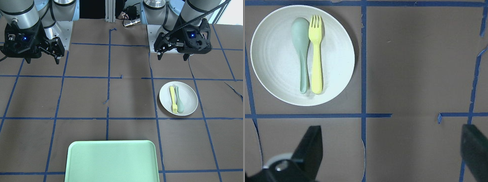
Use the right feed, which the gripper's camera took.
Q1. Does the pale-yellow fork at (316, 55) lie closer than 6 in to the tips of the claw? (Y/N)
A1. N

